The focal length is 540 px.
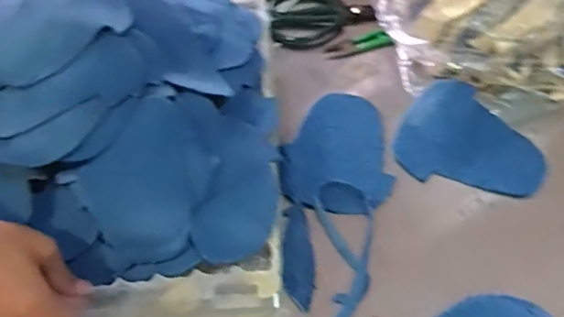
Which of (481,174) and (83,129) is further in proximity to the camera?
(481,174)

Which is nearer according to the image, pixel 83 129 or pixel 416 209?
pixel 83 129

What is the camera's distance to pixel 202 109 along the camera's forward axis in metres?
0.52

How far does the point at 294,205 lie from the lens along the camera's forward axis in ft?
1.81

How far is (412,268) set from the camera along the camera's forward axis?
92.1 cm

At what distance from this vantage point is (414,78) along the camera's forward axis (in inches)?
25.62

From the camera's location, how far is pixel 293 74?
2.250 ft

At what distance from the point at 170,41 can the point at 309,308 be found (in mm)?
308

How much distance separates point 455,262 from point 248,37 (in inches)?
21.40

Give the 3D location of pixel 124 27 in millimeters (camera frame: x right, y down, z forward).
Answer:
(-154, -129, 526)

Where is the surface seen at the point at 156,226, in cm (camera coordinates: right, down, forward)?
(-11.6, 6.3, 49.1)

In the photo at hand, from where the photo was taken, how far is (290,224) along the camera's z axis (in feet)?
1.77

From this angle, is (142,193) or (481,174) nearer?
(142,193)

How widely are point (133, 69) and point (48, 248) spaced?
7.03 inches

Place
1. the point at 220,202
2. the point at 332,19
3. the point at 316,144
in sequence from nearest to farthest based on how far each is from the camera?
1. the point at 220,202
2. the point at 316,144
3. the point at 332,19

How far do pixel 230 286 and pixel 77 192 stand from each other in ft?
0.53

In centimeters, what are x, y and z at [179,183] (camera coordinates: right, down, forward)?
(-9.5, 2.3, 49.9)

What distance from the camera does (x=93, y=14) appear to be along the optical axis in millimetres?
511

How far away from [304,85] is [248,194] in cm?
21.6

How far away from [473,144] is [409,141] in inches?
2.61

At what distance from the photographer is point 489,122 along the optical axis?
1.900 feet

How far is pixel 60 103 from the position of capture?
0.48 metres

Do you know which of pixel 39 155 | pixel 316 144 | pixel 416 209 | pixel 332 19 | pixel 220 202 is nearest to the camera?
pixel 39 155
